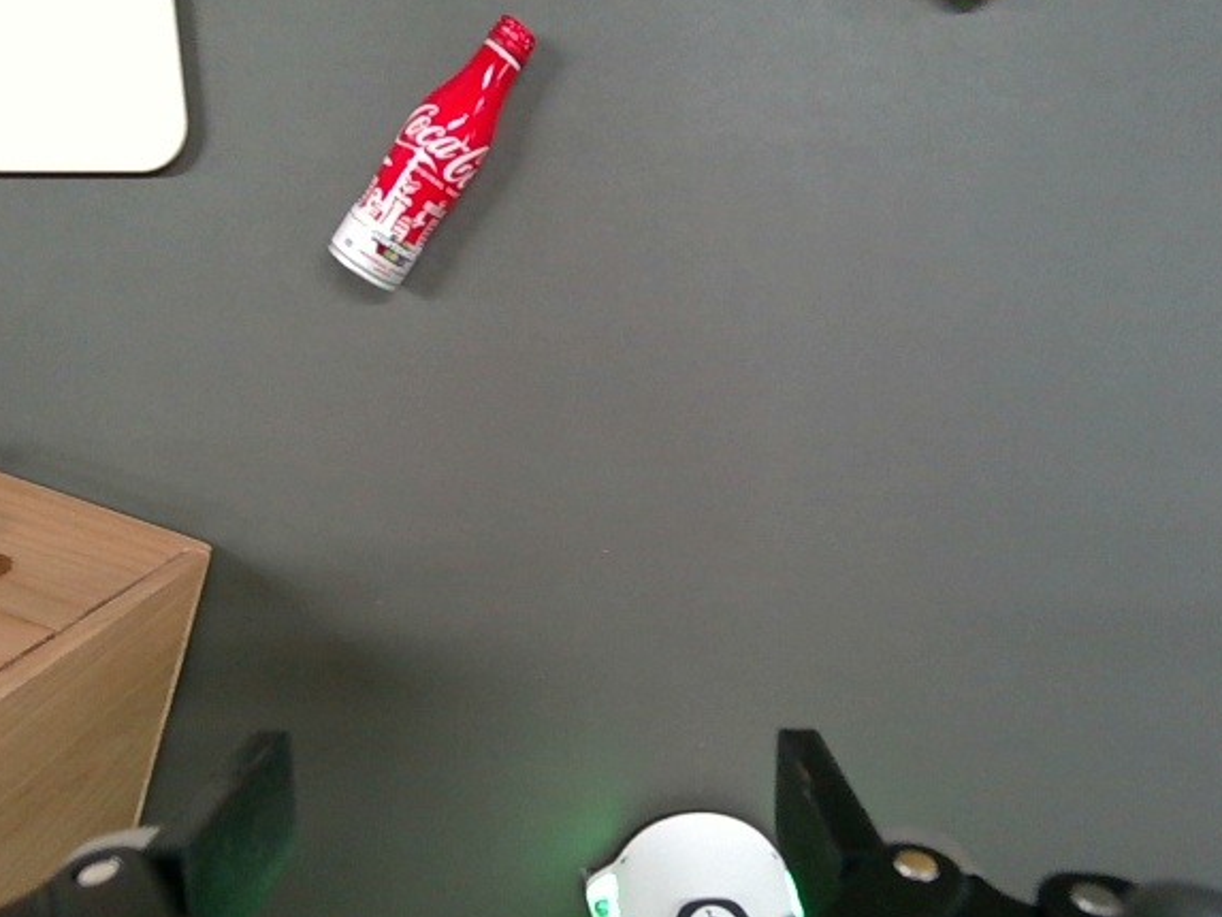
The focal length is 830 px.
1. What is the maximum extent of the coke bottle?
I'd say 18.9 cm.
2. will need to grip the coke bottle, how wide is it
The coke bottle: about 5.3 cm.
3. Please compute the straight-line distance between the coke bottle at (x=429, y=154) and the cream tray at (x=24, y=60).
approx 29.0 cm
